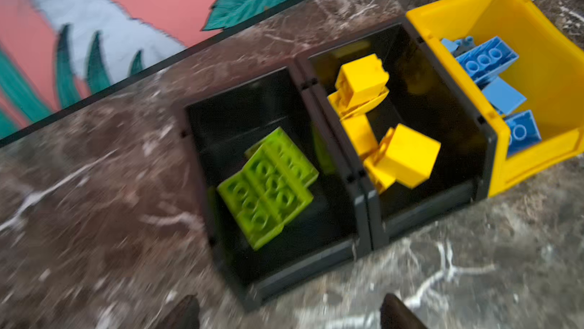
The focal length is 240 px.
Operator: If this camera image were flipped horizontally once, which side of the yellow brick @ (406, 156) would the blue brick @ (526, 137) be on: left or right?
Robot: left
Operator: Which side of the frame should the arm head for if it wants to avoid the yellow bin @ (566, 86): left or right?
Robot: left
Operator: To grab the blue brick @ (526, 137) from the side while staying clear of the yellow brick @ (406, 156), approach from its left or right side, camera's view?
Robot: right
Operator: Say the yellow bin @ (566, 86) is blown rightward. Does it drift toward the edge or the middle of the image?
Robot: the edge
